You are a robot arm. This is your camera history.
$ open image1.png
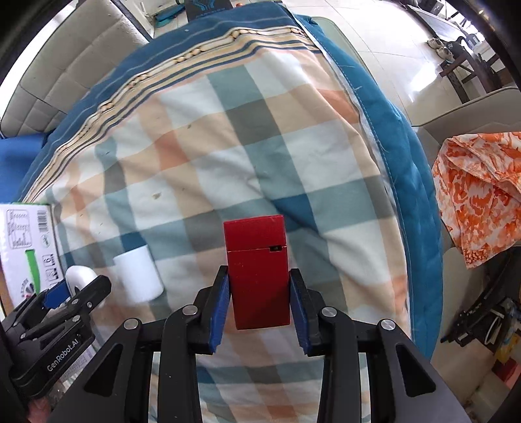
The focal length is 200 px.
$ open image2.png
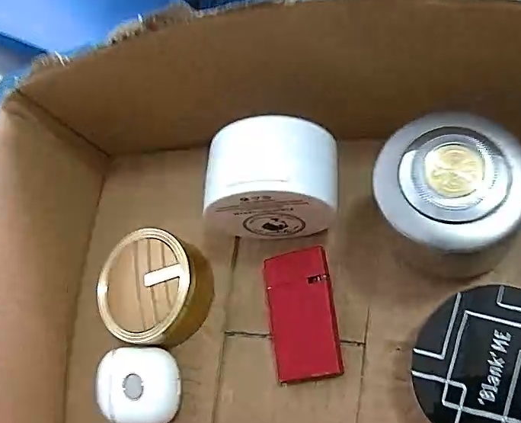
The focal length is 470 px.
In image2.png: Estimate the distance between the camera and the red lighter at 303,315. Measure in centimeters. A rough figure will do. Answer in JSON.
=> {"estimate_cm": 23}
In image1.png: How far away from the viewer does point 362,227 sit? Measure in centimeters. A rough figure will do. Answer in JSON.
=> {"estimate_cm": 12}
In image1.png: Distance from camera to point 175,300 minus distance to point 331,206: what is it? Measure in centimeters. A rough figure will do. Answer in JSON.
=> {"estimate_cm": 3}
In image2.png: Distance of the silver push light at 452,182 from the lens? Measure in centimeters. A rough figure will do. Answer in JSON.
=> {"estimate_cm": 18}
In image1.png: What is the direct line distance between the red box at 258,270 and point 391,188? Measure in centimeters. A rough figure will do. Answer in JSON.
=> {"estimate_cm": 10}
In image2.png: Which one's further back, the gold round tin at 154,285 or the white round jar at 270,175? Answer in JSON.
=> {"estimate": "gold round tin"}
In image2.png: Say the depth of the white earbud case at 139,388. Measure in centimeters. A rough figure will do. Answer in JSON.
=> {"estimate_cm": 24}
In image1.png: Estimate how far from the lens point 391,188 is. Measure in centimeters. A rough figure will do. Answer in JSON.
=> {"estimate_cm": 11}
